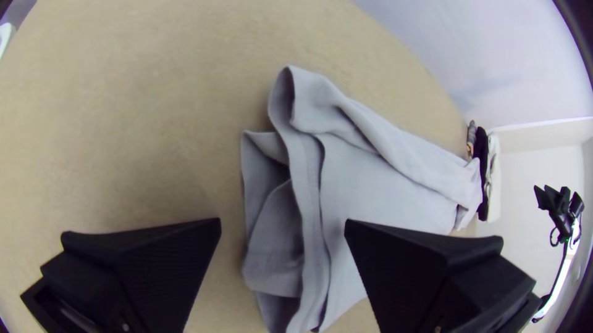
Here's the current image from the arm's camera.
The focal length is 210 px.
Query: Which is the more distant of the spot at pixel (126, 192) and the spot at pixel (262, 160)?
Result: The spot at pixel (262, 160) is farther.
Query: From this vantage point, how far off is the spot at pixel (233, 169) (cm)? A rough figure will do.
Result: It's 12 cm away.
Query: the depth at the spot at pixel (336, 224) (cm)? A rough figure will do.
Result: About 12 cm.
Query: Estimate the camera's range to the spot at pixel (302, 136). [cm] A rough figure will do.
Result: Its depth is about 12 cm.
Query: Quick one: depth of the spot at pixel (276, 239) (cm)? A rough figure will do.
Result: Somewhere near 12 cm.
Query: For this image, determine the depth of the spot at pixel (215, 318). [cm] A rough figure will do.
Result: Estimated at 11 cm.
